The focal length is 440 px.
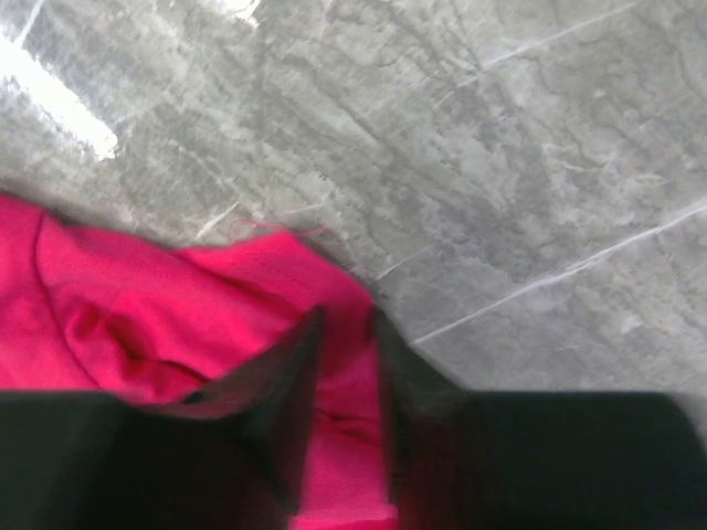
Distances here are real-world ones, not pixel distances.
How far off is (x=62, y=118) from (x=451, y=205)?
0.378ft

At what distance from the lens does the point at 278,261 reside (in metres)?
0.14

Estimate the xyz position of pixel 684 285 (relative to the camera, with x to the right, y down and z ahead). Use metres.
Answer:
(0.122, 0.009, 0.163)

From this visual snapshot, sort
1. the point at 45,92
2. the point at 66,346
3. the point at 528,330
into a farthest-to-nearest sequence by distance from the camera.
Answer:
the point at 528,330 → the point at 66,346 → the point at 45,92

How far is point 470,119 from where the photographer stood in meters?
0.13

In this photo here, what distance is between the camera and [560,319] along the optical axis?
0.16 metres

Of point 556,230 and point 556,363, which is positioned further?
point 556,363

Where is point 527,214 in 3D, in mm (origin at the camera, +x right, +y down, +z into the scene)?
(55, -16, 145)

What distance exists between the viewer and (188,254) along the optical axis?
5.39 inches

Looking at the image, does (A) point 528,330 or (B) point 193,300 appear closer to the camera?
(B) point 193,300

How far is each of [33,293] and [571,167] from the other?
0.17 meters

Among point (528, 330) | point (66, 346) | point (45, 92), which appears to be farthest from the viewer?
point (528, 330)

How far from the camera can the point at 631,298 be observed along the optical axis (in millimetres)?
163

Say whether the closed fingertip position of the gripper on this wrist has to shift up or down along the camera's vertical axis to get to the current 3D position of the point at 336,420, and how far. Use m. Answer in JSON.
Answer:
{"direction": "down", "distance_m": 0.041}

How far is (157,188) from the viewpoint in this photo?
12.9 centimetres

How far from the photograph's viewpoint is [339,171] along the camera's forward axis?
13.2cm

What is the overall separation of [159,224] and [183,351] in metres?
0.04

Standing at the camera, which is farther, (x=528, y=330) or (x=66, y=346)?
(x=528, y=330)

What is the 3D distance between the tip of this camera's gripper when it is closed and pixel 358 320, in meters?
0.005

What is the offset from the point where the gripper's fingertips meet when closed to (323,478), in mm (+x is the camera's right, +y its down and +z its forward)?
(-9, 60, 8)

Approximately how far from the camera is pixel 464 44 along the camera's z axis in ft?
0.40

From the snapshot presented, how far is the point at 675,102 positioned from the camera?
5.26 inches

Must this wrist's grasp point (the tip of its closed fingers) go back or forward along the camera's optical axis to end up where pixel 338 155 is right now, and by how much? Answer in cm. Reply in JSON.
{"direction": "back", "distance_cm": 1.9}

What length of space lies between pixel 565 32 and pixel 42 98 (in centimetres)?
14.5

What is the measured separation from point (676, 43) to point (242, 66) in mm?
126

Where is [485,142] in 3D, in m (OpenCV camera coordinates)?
(0.038, -0.037, 0.133)

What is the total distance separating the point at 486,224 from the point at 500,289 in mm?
26
